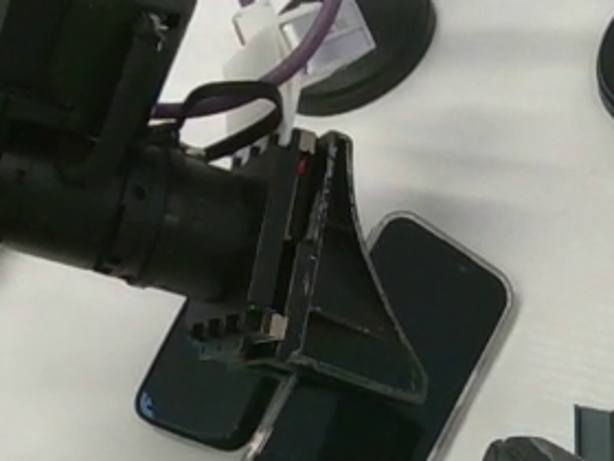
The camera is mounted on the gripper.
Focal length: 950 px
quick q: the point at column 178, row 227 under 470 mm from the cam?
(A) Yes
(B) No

A

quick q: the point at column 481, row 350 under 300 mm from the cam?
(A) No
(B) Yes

A

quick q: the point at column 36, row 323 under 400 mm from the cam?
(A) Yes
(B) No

B

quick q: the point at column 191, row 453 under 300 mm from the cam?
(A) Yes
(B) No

B

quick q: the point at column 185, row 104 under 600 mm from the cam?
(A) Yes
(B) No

A

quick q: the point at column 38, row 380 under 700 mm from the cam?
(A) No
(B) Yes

B

